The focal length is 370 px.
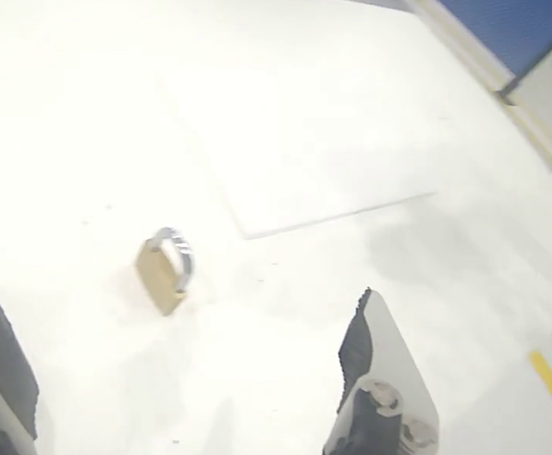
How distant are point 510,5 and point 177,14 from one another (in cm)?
336.9

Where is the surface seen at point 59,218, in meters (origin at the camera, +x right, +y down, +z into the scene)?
(-0.149, -0.009, 0.235)

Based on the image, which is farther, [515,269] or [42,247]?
[515,269]

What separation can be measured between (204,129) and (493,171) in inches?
18.14

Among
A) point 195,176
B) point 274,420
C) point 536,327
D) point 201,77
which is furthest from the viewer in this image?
point 536,327

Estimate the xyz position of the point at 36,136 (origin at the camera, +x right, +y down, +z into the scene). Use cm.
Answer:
(-18.1, -7.3, 26.1)

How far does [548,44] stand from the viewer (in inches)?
114.25

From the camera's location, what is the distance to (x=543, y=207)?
0.650 m

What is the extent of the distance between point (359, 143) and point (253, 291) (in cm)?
25.8

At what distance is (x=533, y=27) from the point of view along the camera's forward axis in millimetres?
2955

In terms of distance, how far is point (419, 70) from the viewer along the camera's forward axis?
2.290 feet

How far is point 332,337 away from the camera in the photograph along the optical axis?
301mm

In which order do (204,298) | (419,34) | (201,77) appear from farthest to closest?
1. (419,34)
2. (201,77)
3. (204,298)

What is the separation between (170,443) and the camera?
7.66 inches

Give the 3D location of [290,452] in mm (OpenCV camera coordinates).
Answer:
(12, 146, 230)

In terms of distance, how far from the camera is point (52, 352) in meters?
0.187

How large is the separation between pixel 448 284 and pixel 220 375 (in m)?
0.280

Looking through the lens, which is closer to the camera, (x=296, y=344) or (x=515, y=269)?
(x=296, y=344)

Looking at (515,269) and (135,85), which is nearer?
(135,85)

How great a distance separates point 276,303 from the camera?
0.954ft

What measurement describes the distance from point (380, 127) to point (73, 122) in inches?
14.63

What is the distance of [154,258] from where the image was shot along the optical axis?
0.220m

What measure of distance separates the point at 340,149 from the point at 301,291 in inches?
7.72
